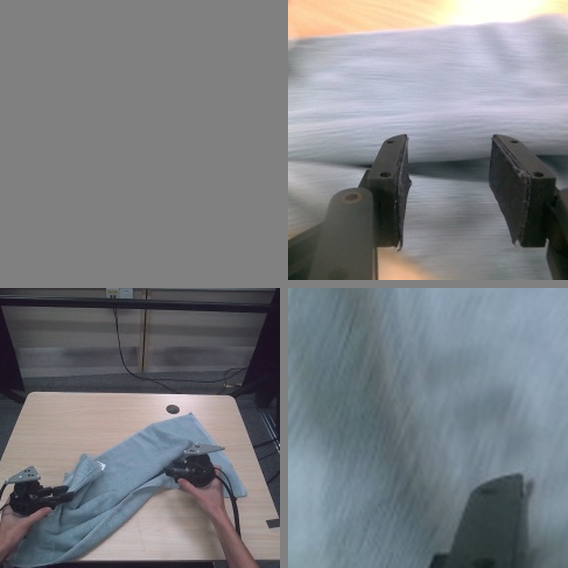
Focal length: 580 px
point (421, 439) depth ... 0.162 m.
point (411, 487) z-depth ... 0.162 m.
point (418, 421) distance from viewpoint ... 0.163 m.
